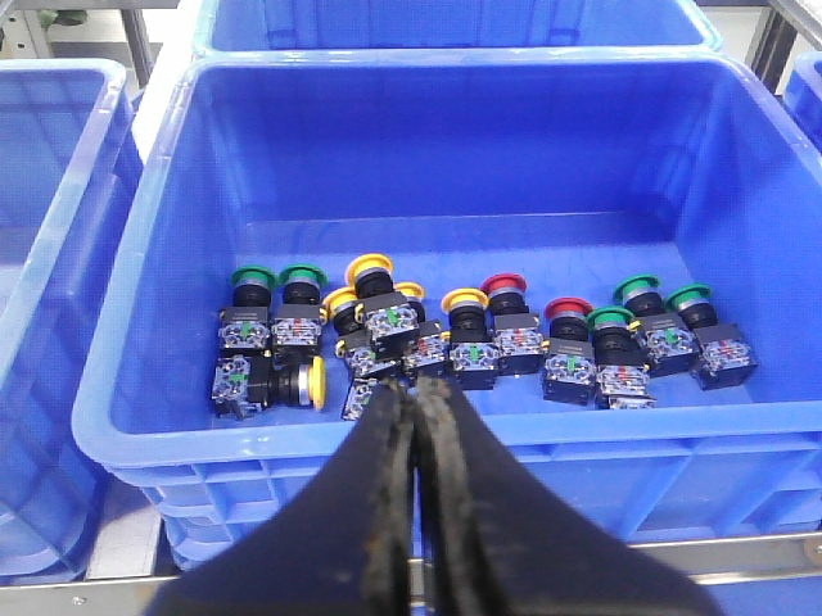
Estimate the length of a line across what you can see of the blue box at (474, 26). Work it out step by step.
Real span: about 42.0 cm
Opposite edges: (198, 26), (712, 26)
Apparent span = 712 - 198 = 514 px
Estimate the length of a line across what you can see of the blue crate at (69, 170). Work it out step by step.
Real span: about 34.4 cm
Opposite edges: (70, 62), (70, 578)
Apparent span = 578 - 62 = 516 px
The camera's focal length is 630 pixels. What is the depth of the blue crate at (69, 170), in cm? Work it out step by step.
Distance = focal length * real span / apparent span = 630 * 34.4 / 516 = 42.0 cm
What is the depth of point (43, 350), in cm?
33.1
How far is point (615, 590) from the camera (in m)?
0.05
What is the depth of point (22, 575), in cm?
36.1
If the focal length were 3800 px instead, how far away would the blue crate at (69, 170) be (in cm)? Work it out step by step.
Distance = focal length * real span / apparent span = 3800 * 34.4 / 516 = 253.3 cm
